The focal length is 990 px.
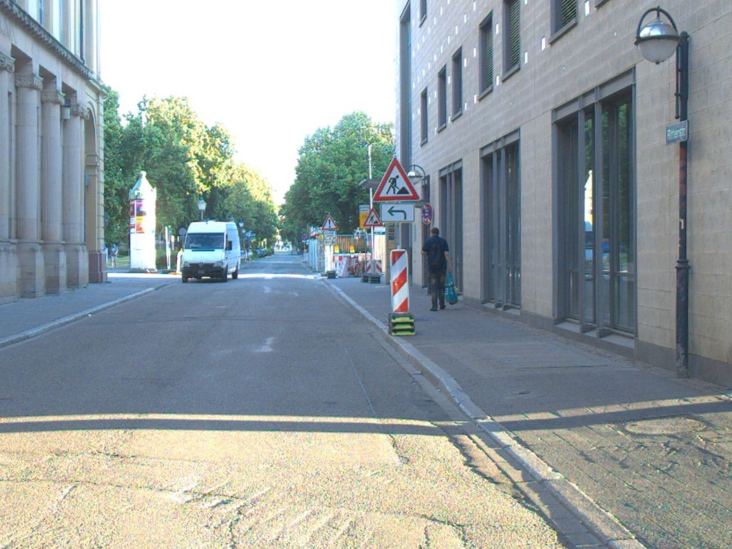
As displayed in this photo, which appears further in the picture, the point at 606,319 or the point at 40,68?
the point at 40,68

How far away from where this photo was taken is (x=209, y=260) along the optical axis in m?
40.6

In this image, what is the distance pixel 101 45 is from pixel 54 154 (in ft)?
31.1

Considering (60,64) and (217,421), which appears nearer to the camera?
(217,421)

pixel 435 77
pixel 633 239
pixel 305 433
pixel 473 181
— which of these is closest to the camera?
pixel 305 433

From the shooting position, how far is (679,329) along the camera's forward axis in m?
11.1

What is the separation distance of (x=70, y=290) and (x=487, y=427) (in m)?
24.6

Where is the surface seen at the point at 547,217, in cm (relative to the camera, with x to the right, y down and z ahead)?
(299, -90, 1647)

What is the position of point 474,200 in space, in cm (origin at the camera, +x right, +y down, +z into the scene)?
(249, -162, 2294)

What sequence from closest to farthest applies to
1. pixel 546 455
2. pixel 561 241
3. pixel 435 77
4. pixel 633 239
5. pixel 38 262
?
1. pixel 546 455
2. pixel 633 239
3. pixel 561 241
4. pixel 38 262
5. pixel 435 77

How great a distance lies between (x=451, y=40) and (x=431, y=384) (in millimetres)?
15848

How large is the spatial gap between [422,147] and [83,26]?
12687 millimetres

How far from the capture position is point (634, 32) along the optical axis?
1233 cm

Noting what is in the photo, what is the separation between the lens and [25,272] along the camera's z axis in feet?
87.4

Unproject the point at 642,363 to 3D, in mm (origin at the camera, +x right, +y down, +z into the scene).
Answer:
(3202, 982, 11772)

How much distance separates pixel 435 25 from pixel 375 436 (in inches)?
863

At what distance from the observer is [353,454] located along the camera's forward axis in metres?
7.53

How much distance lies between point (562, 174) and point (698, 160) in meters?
5.49

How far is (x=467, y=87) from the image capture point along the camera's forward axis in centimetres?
2356

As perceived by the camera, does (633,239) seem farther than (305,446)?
Yes

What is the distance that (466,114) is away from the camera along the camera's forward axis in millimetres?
23843

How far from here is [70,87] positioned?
31.4m

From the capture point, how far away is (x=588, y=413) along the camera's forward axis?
9048 millimetres
